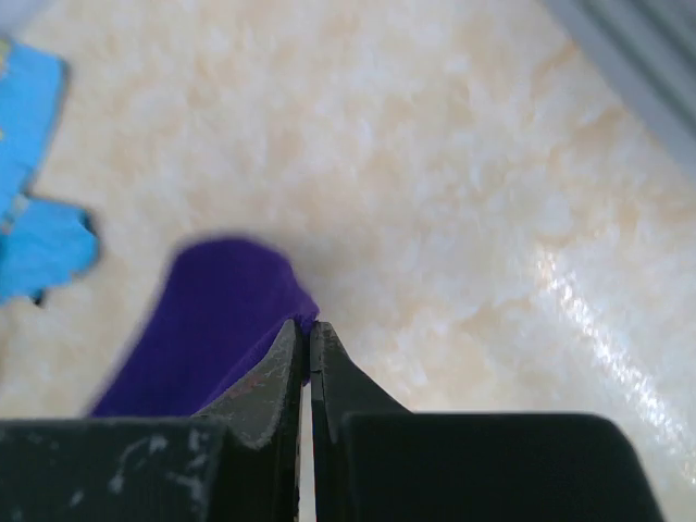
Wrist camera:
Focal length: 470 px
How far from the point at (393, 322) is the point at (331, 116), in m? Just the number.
0.158

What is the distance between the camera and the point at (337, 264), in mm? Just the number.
344

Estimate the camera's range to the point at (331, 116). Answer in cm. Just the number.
35.1

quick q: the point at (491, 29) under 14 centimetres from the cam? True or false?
false

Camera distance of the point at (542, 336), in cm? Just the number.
30.8

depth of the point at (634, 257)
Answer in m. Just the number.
0.298

